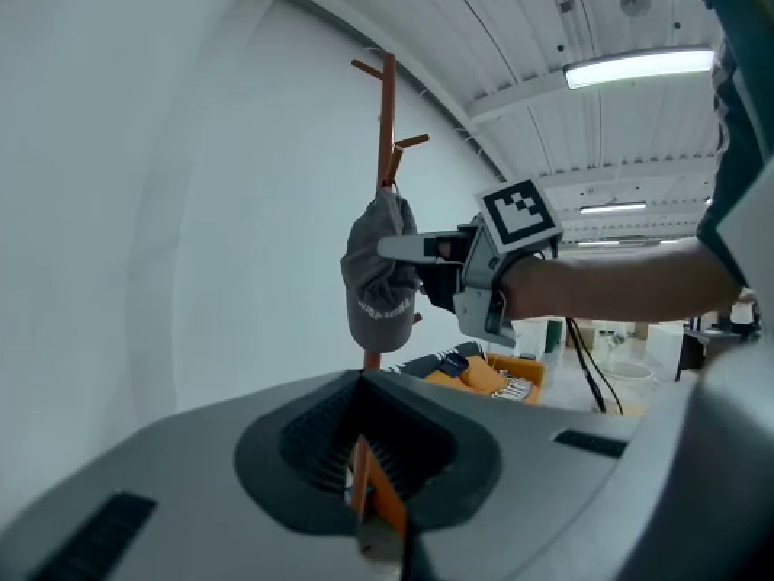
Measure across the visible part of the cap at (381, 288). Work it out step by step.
Physical size ≈ 26.0 cm
Edges: (374, 197), (386, 352)
Apparent size = √((386 - 374)² + (352 - 197)²) = 155 px
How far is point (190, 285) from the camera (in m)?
0.618
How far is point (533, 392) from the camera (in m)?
1.320
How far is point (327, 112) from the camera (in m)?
0.952
